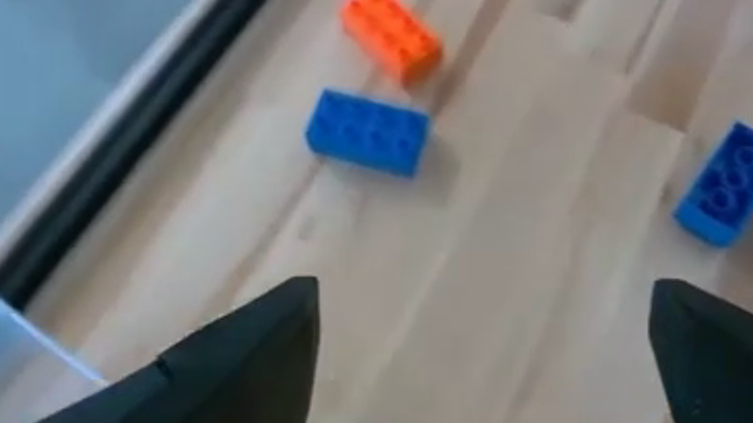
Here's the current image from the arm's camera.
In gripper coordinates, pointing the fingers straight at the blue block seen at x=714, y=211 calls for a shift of 14 cm to the right and 7 cm down.
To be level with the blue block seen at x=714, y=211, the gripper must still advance 23 cm.
